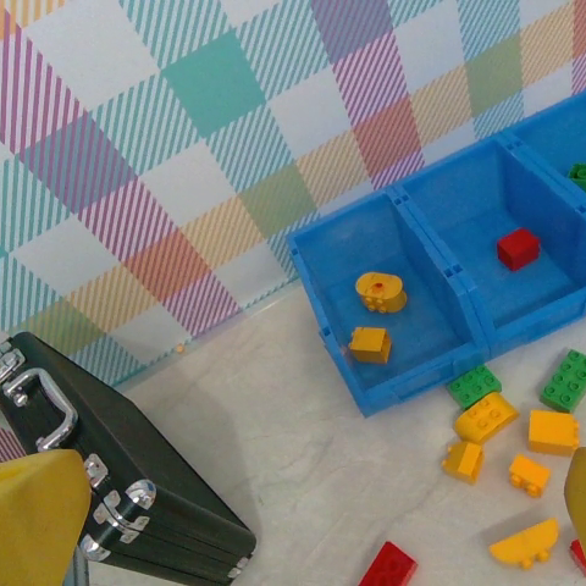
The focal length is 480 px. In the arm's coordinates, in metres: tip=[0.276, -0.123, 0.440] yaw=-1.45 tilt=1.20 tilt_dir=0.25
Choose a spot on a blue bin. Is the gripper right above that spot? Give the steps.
Blue bin: pixel (408, 388)
Spot straight below the gripper: below the image
Offset right in the image ≈ -0.026 m
Offset up in the image ≈ 0.232 m
Image right, in the arm's axes = (cos(yaw), sin(yaw)) = (cos(-1.45), sin(-1.45)) = (0.121, -0.993)
Image up, in the arm's axes = (-sin(yaw), cos(yaw)) = (0.993, 0.121)
Move = offset right × image right + offset up × image up = -0.026 × (0.121, -0.993) + 0.232 × (0.993, 0.121) = (0.227, 0.054) m
New position = tip + move = (0.276, -0.123) + (0.227, 0.054) = (0.503, -0.069) m
Length of the move = √(0.227² + 0.054²) = 0.233 m
Lined up (within 0.02 m)? 0.233 ≥ 0.02, so no
